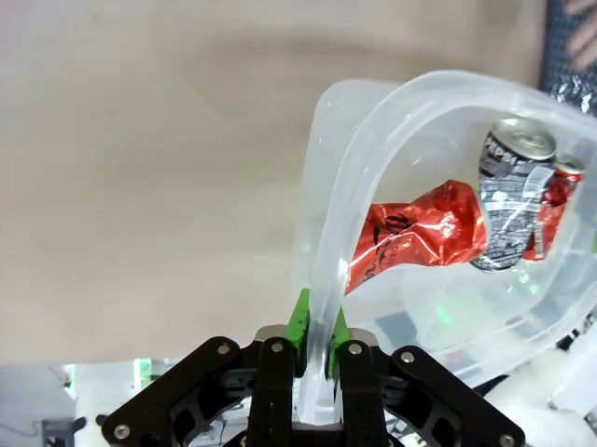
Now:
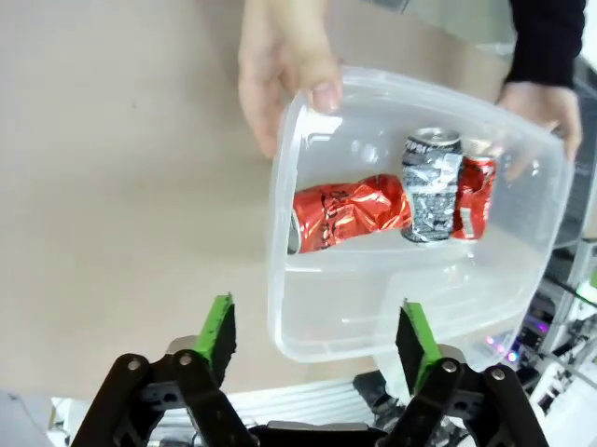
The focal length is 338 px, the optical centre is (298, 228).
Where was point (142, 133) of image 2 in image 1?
[106, 49]
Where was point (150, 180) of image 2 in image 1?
[121, 104]
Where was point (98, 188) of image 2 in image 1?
[61, 124]
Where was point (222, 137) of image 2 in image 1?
[208, 41]
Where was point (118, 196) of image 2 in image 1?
[84, 130]
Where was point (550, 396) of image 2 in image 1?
[571, 335]
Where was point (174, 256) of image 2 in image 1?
[161, 194]
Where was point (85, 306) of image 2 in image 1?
[66, 264]
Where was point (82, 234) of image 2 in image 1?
[50, 181]
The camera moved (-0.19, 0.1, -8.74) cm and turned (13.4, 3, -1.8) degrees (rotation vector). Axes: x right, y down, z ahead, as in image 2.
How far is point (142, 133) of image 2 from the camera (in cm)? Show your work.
In image 1: (106, 49)
Lens distortion: too large to triangulate
Estimated depth ≈ 34.6 cm
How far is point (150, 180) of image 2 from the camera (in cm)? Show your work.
In image 1: (121, 104)
Lens distortion: too large to triangulate
Estimated depth ≈ 36.5 cm
